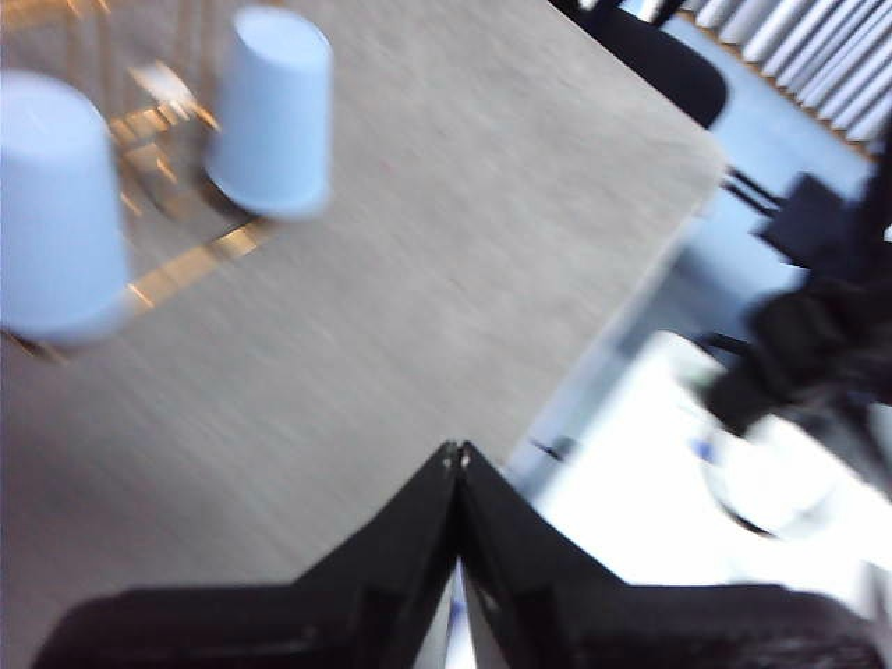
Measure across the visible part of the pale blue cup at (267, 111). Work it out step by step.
Actual size ≈ 7.4 cm
Endpoints: (215, 110), (329, 114)
Size in the image = √((329 − 215)² + (114 − 110)²) = 114 px
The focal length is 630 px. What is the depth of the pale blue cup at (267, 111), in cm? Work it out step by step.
Depth = focal length × actual size ÷ size in the image = 630 × 7.4 ÷ 114 = 40.9 cm
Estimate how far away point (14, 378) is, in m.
0.372
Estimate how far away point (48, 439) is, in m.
0.361
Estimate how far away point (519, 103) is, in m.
0.722
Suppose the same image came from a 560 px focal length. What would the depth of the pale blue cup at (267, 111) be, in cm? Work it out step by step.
Depth = focal length × actual size ÷ size in the image = 560 × 7.4 ÷ 114 = 36.4 cm
